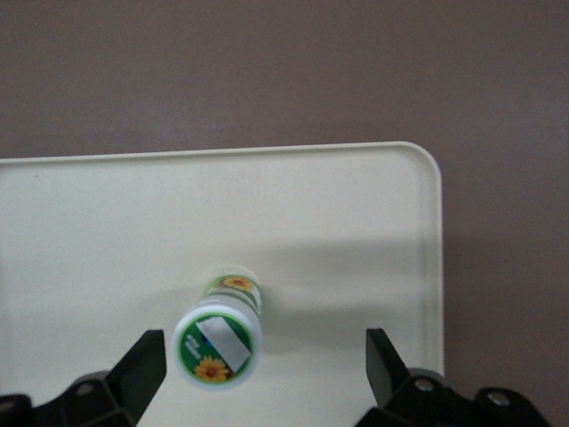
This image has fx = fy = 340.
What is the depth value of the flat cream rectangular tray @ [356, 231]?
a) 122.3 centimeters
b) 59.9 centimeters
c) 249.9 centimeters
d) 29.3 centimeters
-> d)
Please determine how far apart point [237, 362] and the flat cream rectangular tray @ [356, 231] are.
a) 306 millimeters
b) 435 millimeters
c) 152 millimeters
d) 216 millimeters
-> c)
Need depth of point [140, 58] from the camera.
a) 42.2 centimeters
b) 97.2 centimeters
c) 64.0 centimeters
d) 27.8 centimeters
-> d)
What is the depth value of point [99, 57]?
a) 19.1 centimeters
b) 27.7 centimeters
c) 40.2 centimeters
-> b)
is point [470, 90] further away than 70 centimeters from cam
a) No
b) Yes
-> a)
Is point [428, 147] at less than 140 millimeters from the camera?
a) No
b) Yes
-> a)
